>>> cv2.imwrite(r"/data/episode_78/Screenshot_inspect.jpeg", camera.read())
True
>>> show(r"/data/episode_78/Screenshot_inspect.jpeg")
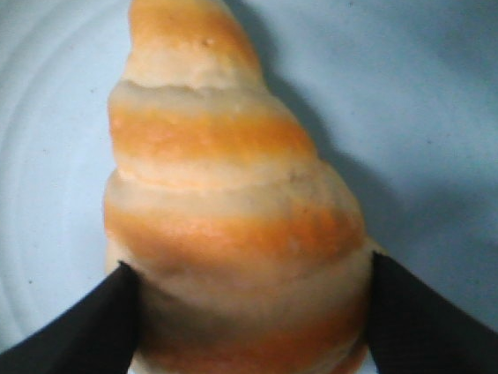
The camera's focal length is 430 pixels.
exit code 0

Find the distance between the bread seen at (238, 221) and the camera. about 0.098 metres
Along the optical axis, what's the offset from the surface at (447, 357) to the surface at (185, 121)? about 0.030 metres
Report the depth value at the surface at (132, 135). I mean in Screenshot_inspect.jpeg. about 0.106 metres
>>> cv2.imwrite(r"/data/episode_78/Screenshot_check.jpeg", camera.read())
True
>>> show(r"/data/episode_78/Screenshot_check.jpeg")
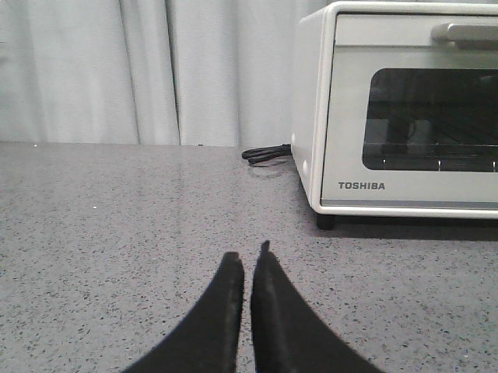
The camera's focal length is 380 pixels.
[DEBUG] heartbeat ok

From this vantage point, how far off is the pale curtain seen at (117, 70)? about 0.634 metres
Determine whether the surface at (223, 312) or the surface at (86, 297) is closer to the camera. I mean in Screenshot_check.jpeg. the surface at (223, 312)
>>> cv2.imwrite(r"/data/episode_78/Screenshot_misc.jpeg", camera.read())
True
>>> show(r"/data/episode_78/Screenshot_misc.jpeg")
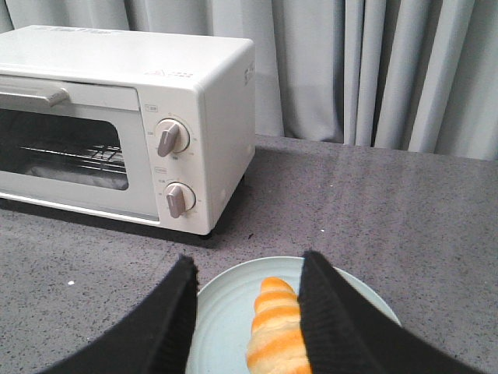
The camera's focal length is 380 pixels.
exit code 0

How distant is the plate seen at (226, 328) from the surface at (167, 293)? about 0.298 metres
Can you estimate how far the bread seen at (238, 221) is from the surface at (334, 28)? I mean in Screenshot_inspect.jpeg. about 0.065 metres
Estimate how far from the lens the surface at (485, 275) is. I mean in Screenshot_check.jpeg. about 0.307 metres
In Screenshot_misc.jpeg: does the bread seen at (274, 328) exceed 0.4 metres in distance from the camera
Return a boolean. false
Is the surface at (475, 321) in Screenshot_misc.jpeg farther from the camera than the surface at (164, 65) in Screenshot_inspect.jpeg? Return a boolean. true
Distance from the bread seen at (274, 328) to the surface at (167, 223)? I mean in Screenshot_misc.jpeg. about 0.187 metres
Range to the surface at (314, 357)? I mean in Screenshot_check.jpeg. about 0.065 metres
